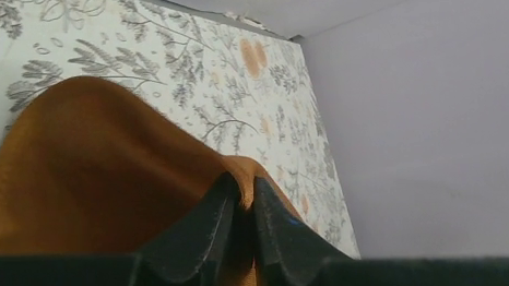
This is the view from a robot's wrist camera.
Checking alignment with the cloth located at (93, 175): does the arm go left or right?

left

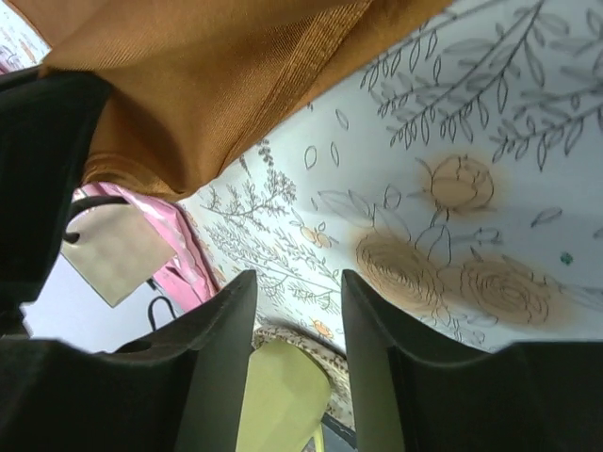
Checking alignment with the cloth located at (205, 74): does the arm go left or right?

left

